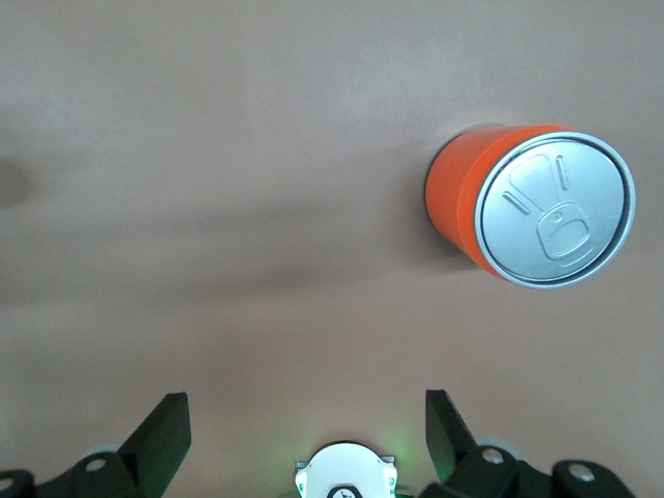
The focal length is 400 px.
Compute the depth of the can seen at 534,208 in camera coordinates.
Answer:
The camera sees the can seen at 534,208 at a depth of 41.0 cm.
Please tell me how far I should go up or down in the tool frame to center on the can seen at 534,208.
Answer:
In the gripper's own frame, the can seen at 534,208's up/down displacement from the approach line is 7.4 cm up.
is the can seen at 534,208 left of the jaws
(Y/N)
Answer:
N
